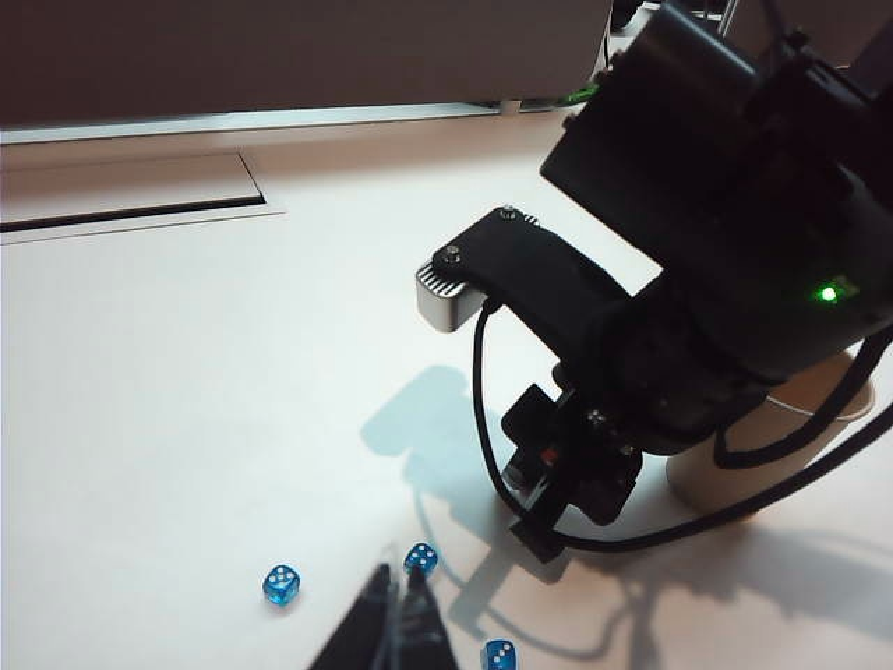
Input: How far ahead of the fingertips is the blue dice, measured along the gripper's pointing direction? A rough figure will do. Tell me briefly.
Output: 12 cm or so.
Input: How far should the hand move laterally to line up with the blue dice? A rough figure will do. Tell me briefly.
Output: Should be 7 cm left.
